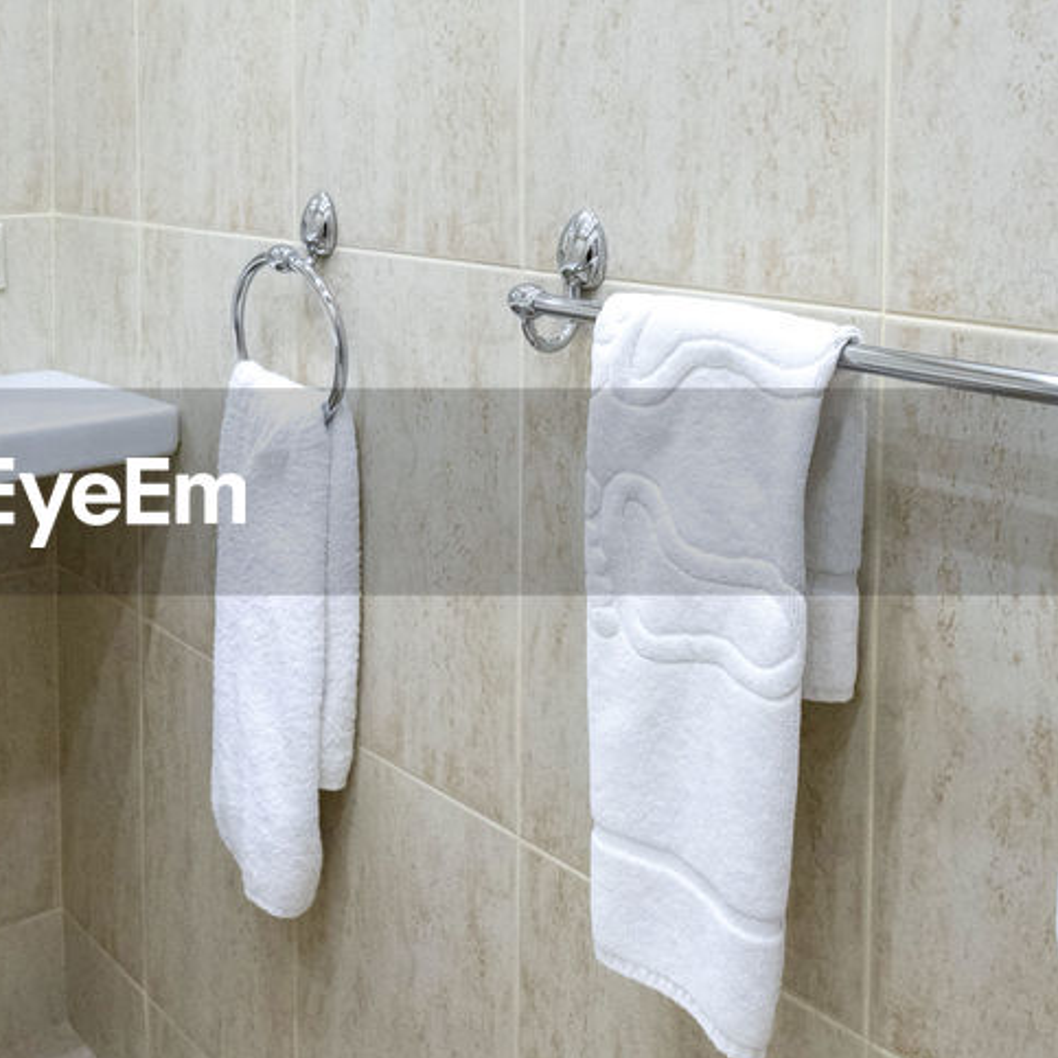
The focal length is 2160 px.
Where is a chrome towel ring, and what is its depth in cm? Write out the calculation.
Pixel: (314, 281)
Edges: (305, 202), (327, 421)
Span in the image = √((327 − 305)² + (421 − 202)²) = 220 px
Physical span ≈ 18.1 cm
Distance from the camera = focal length × physical span / span in the image = 2160 × 18.1 / 220 = 177.7 cm
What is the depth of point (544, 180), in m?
1.541
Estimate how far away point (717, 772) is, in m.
1.324
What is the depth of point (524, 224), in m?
1.566
